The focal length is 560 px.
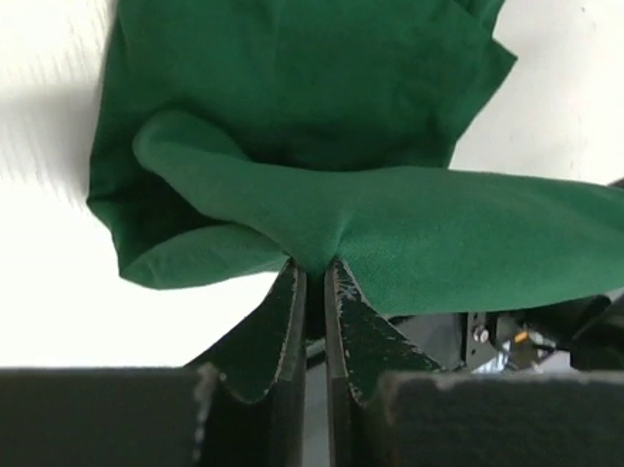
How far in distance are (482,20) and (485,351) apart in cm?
30.1

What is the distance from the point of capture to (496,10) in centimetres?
37.7

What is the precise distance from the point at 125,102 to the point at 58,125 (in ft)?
0.108

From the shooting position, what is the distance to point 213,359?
0.081 m

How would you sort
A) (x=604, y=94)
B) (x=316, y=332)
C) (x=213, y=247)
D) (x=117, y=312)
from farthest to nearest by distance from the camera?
(x=604, y=94)
(x=117, y=312)
(x=213, y=247)
(x=316, y=332)

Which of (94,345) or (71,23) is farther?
(94,345)

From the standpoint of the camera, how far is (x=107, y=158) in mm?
279

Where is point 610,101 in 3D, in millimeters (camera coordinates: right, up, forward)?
(286, 127, 519)

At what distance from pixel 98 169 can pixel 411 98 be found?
0.201 meters

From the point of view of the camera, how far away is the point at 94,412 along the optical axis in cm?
3.2

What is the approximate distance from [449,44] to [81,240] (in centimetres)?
25.7

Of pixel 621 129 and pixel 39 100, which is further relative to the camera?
pixel 621 129

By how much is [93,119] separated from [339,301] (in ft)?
0.691

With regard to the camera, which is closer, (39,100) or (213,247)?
(213,247)

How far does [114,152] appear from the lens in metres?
0.280

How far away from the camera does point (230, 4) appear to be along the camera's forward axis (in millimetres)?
275

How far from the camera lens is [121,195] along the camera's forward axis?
28.5cm

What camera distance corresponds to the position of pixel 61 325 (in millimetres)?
305

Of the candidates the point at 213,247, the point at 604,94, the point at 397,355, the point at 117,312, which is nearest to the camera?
the point at 397,355

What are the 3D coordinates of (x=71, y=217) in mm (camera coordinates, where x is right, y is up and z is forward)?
(-124, 8, 285)

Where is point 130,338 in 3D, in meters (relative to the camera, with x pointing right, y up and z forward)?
(-0.108, -0.062, 0.330)

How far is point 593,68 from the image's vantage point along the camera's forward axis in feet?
1.590

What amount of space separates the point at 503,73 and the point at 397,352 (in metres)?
0.365
